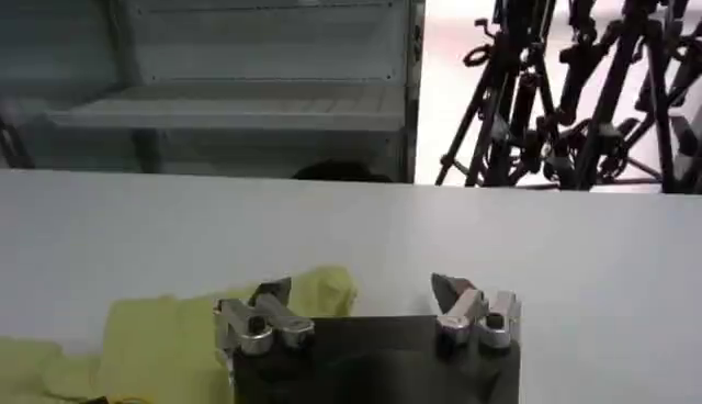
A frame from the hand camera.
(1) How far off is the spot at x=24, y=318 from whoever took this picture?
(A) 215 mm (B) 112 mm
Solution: A
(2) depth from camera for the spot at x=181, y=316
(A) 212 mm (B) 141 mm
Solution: A
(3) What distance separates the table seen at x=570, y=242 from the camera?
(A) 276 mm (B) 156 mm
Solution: A
